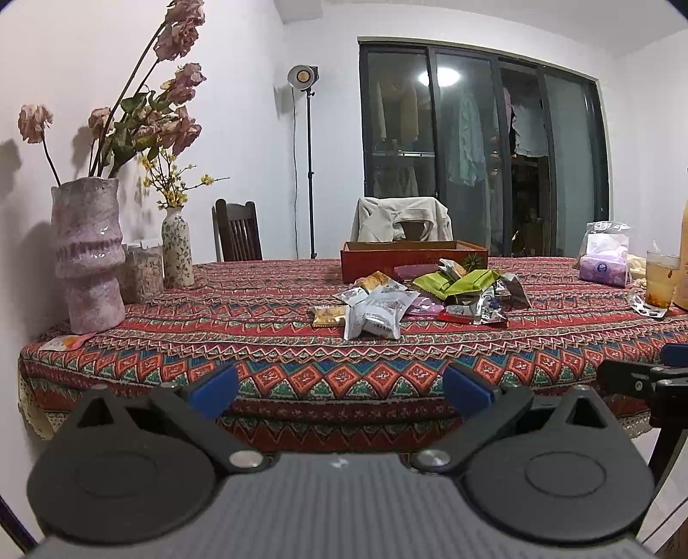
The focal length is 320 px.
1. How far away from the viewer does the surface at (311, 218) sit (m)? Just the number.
2.15
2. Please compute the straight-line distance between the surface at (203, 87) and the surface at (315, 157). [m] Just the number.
1.22
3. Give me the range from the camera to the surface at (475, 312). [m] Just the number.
0.41
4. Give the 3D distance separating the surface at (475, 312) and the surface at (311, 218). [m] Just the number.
1.85
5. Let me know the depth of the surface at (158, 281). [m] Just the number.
0.61
